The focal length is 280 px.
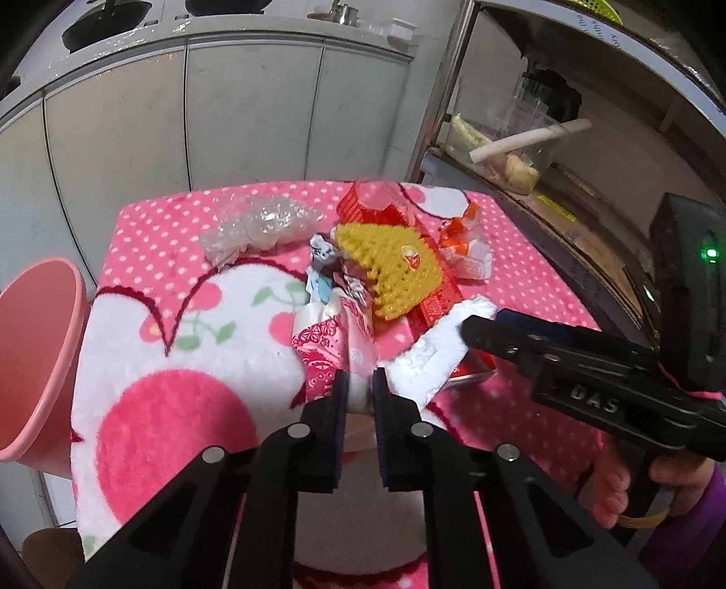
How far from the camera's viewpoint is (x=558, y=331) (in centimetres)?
15.0

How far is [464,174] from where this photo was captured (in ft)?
1.40

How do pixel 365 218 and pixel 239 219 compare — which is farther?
pixel 365 218

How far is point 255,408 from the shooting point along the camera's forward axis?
0.468 ft

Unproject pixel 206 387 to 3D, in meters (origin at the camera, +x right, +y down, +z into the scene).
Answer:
(-0.091, 0.047, 0.142)

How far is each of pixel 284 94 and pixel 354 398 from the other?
0.84 metres

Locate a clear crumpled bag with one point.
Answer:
(259, 222)

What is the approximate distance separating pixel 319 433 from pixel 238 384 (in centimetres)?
9.2

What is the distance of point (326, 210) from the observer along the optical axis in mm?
279

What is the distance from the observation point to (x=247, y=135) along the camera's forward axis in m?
0.64

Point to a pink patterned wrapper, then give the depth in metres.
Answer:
[331,349], 0.132 metres

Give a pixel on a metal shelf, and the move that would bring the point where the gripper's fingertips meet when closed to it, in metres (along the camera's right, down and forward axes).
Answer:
(442,84), offset (0.147, -0.439, 0.241)

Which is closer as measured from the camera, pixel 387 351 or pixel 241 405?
pixel 241 405

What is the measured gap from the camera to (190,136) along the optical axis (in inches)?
20.89

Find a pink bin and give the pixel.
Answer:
(36, 358)

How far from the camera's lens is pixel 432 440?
2.83 inches

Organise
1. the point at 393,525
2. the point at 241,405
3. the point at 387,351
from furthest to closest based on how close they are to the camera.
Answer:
the point at 387,351 > the point at 241,405 > the point at 393,525

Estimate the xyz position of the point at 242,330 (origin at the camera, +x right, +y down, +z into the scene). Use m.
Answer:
(-0.078, 0.015, 0.173)

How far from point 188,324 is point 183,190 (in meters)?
0.70

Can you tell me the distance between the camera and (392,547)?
0.10 m

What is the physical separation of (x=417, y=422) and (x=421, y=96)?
1087mm
